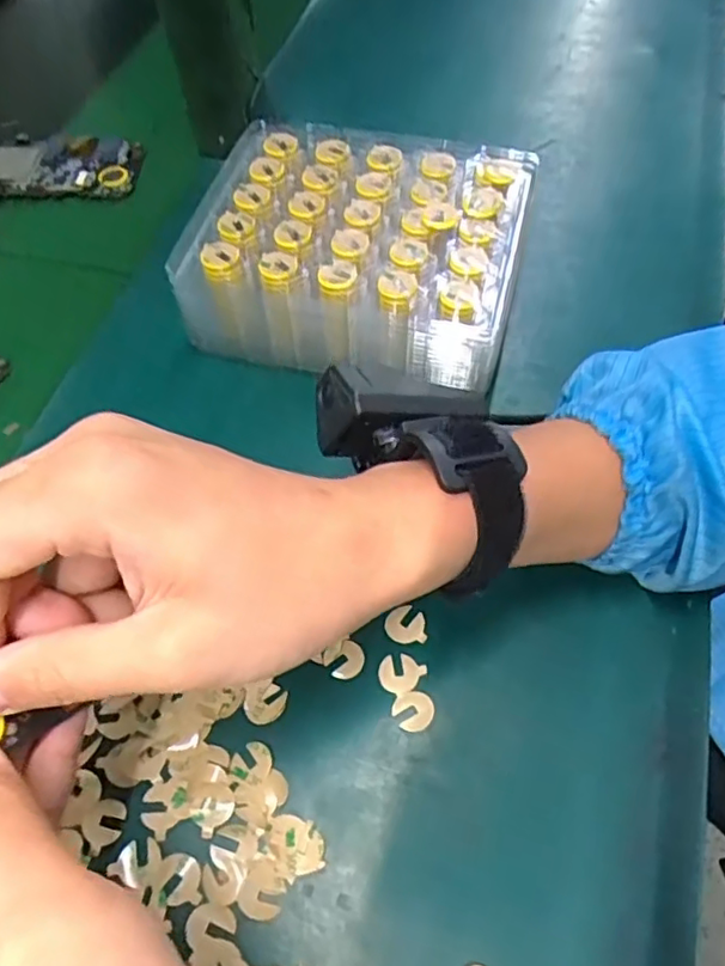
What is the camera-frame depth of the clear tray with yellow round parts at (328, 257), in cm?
38.1
